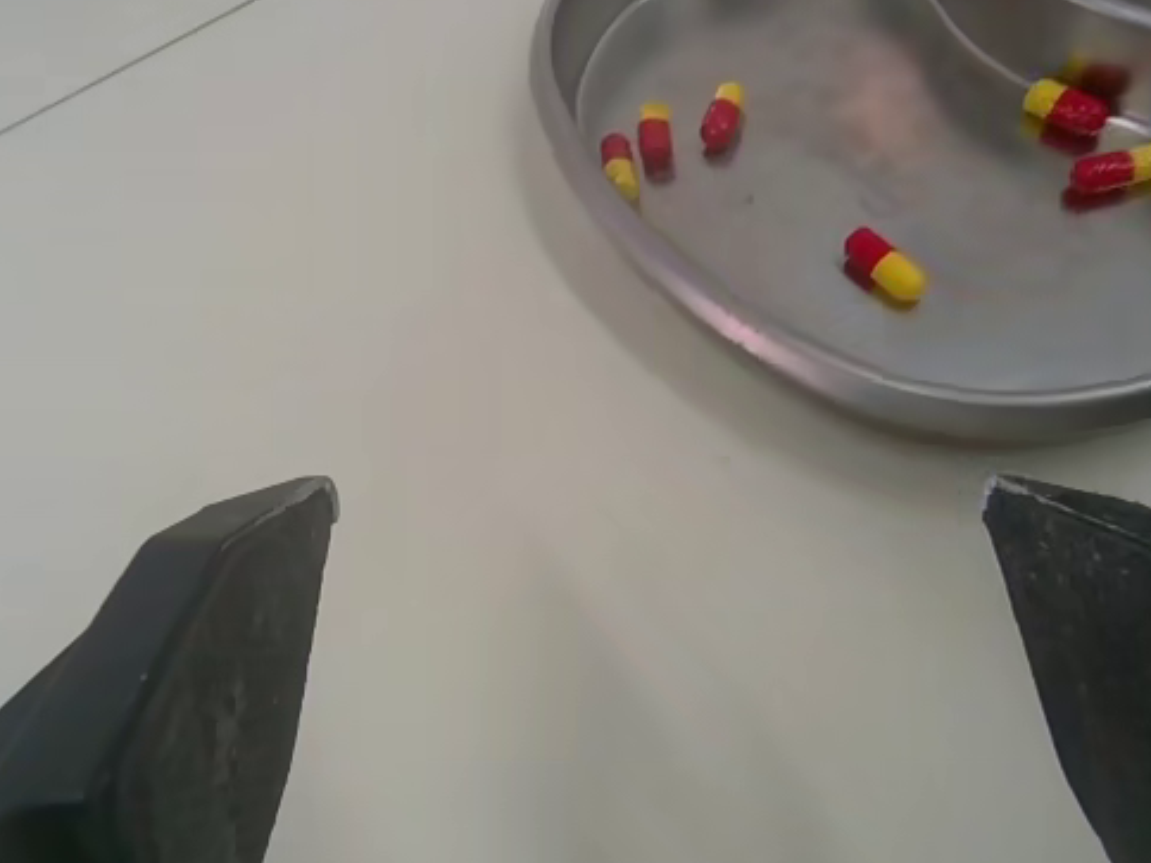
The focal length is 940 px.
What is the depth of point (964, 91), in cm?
22.5
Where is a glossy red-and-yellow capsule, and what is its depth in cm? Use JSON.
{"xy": [724, 120], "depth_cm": 22.3}
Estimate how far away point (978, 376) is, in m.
0.184
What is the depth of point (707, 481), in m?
0.183
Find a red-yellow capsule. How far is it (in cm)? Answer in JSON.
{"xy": [871, 253], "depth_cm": 19.9}
